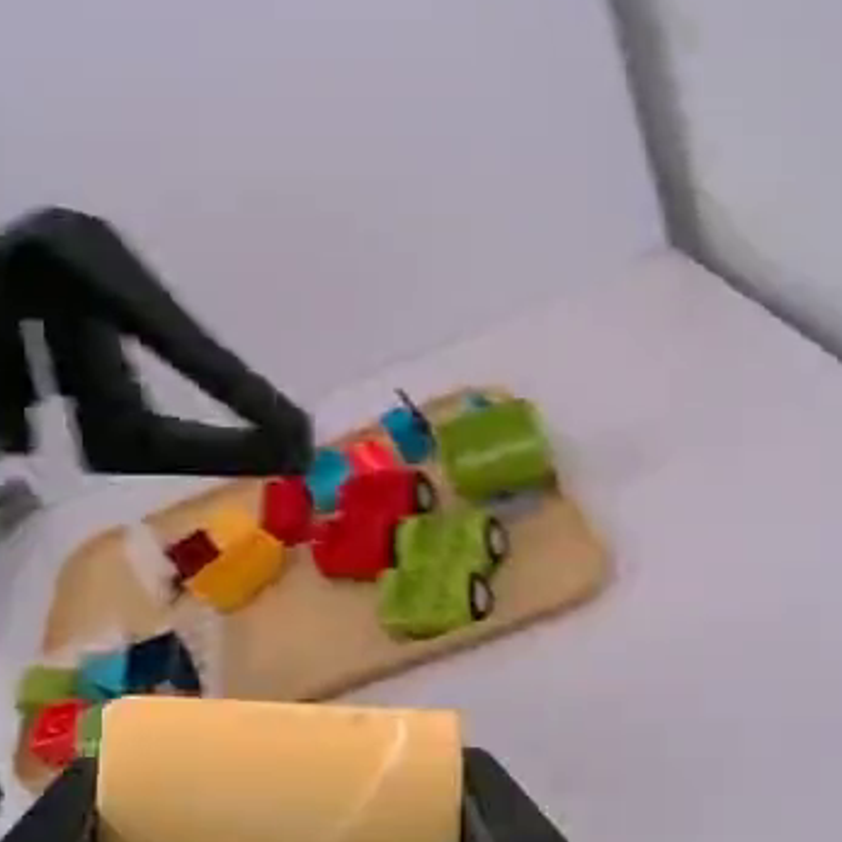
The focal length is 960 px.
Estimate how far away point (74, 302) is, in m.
0.23
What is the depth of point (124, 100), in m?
0.75
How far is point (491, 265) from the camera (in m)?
0.84
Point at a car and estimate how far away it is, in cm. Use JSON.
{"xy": [496, 447], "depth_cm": 60.1}
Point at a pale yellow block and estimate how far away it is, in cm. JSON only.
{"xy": [263, 823], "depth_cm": 7.8}
